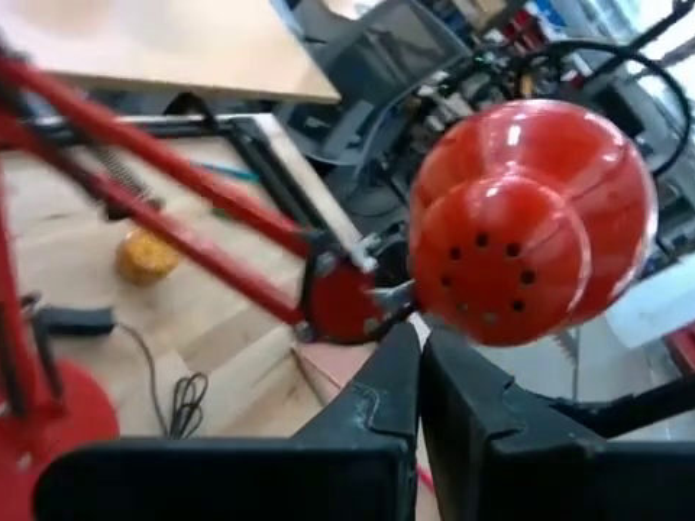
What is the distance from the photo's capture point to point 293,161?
3.069 feet

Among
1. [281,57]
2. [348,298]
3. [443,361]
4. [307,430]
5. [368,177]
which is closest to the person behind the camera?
[307,430]

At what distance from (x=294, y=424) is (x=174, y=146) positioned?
1.449ft

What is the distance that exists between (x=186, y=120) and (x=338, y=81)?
0.96m

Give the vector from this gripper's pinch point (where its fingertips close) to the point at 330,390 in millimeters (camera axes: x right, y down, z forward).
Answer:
(-40, 161, 550)

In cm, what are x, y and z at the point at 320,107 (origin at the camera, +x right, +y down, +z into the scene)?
(-9.2, -53.6, 165.9)

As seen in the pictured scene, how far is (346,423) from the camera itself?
62 mm

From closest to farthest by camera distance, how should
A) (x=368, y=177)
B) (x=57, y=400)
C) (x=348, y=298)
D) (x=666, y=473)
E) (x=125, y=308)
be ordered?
(x=666, y=473)
(x=348, y=298)
(x=57, y=400)
(x=125, y=308)
(x=368, y=177)

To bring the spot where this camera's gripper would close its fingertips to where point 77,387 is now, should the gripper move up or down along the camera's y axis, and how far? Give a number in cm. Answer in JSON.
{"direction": "down", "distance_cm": 9.4}

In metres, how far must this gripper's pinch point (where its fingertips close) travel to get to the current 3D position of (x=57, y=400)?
0.33

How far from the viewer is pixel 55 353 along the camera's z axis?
0.45m

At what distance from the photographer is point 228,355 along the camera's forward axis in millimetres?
579

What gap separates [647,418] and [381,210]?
257.3 cm

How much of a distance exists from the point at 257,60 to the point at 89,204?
71.7 centimetres

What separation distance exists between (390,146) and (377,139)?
0.09m

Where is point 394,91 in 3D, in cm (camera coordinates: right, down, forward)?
(18.0, -63.8, 176.9)

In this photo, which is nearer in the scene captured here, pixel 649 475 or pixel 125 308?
pixel 649 475

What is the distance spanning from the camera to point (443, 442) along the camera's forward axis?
3.09 inches

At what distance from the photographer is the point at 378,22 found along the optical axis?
4.704 ft

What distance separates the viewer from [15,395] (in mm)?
316

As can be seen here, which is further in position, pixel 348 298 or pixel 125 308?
pixel 125 308

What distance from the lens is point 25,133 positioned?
0.784ft

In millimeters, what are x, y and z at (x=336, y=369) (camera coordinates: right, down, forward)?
(-15, 161, 692)

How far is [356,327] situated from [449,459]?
12.7 cm

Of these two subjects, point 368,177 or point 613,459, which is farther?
point 368,177

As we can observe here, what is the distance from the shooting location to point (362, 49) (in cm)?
152.8

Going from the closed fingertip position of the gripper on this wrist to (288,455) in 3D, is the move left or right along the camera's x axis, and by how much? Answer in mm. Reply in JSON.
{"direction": "left", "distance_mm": 22}
